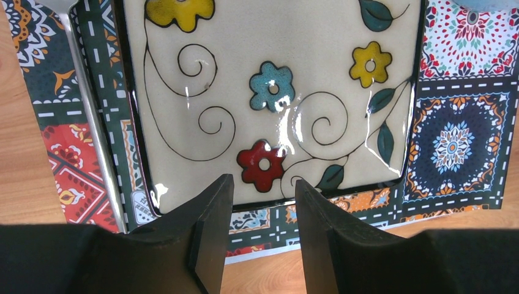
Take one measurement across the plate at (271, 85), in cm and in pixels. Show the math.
Actual size ≈ 21.2 cm
Edges: (131, 106), (412, 106)
Apparent size = 412 − 131 = 281 px
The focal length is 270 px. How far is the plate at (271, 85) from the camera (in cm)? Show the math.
Depth = focal length × actual size ÷ apparent size = 270 × 21.2 ÷ 281 = 20.4 cm
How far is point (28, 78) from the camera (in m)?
0.164
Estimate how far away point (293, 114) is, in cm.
20.1
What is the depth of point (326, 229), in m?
0.075
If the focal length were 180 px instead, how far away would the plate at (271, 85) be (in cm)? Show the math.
Depth = focal length × actual size ÷ apparent size = 180 × 21.2 ÷ 281 = 13.6 cm
